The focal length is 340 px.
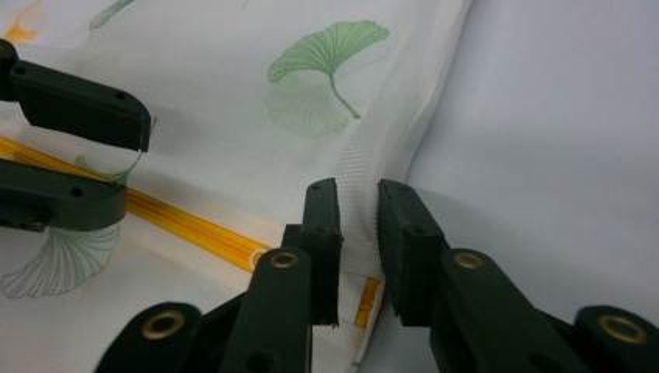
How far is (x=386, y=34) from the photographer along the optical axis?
0.148 m

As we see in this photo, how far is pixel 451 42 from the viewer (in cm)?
13.2

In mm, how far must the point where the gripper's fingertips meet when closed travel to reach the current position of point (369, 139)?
25

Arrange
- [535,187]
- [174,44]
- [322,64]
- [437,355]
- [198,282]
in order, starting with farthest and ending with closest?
[174,44]
[322,64]
[198,282]
[535,187]
[437,355]

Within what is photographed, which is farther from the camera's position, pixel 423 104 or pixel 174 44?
pixel 174 44

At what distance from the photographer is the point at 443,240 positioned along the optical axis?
0.071 metres

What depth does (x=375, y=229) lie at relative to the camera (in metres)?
0.098

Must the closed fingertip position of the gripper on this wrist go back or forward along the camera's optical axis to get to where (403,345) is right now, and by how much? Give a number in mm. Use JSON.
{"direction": "back", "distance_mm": 23}

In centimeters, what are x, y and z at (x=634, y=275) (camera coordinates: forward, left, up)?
(9.1, -8.4, -2.4)

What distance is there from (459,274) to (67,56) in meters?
0.275

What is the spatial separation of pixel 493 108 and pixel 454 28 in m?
0.039

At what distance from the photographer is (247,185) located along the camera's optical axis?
140 millimetres

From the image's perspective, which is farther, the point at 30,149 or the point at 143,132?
the point at 30,149

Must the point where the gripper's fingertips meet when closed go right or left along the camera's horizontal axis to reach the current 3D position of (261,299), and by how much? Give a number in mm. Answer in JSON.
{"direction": "left", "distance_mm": 20}

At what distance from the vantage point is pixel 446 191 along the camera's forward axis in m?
0.115

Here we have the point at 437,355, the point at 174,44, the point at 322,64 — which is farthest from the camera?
the point at 174,44

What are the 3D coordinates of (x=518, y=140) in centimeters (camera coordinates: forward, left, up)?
(11.4, -6.5, 1.6)

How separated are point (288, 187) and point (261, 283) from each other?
0.243ft

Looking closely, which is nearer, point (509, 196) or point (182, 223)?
point (509, 196)

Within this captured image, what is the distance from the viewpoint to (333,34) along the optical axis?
0.158 metres

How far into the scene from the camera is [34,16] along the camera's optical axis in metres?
0.259

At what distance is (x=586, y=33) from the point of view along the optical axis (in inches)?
4.78

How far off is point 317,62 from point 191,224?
0.297ft

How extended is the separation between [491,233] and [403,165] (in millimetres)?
35

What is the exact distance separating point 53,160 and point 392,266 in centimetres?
20.0

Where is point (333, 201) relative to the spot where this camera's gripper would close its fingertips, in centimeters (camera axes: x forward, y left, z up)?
(-2.5, 0.8, 0.4)

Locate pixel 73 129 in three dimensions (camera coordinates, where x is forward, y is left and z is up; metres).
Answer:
(0.133, 0.101, 0.023)
